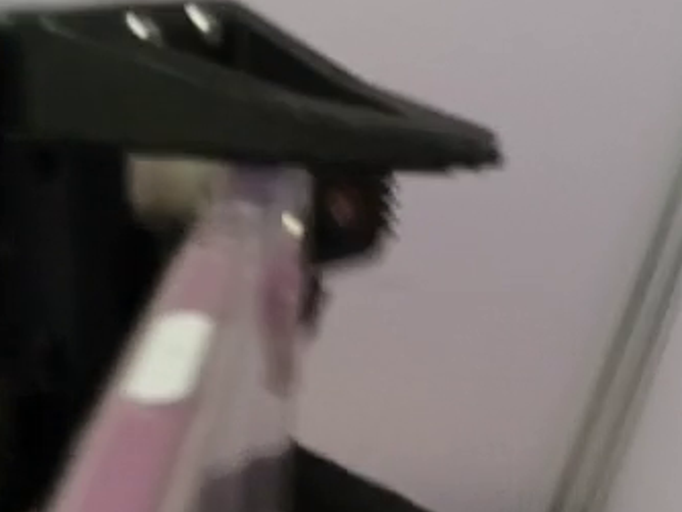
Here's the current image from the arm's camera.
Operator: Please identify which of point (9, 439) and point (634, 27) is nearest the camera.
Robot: Going with point (9, 439).
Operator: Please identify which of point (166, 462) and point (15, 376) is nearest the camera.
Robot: Going with point (166, 462).
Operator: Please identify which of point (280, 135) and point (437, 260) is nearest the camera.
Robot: Going with point (280, 135).
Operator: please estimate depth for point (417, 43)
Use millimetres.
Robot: 715 mm, roughly.
